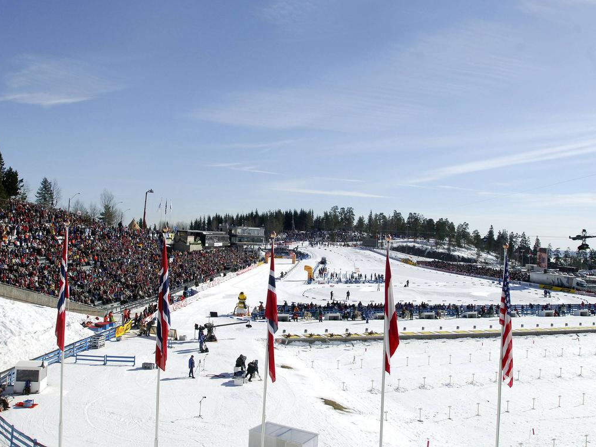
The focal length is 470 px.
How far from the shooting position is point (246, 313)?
123ft

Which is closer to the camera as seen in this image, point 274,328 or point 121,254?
point 274,328

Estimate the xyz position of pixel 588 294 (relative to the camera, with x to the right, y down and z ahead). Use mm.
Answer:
(40541, 9943, 66911)

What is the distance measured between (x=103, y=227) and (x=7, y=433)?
38957mm

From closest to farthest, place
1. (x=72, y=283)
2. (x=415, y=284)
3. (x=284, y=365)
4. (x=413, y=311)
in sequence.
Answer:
(x=284, y=365)
(x=72, y=283)
(x=413, y=311)
(x=415, y=284)

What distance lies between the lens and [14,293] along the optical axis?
1096 inches

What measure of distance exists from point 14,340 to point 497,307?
40.9 m

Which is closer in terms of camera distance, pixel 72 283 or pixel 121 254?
pixel 72 283

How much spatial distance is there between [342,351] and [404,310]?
44.2ft

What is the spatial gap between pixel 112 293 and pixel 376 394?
22.3 m

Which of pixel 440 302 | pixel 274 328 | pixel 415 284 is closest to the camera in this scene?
pixel 274 328

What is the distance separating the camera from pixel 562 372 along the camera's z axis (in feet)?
87.2

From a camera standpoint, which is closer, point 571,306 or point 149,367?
point 149,367

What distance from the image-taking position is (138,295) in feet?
124

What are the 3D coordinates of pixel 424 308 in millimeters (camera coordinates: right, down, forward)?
(11655, 7849, 43830)

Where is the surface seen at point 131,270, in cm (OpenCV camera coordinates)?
(-1476, 420, 4169)

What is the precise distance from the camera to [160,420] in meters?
16.0

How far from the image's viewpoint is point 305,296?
176ft

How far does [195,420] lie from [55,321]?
1560 cm

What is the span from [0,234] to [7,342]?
12.9 meters

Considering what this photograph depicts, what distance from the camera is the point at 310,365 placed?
2586 cm

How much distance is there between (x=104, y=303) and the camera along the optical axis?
33.8 meters

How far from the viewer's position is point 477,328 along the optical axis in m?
38.0
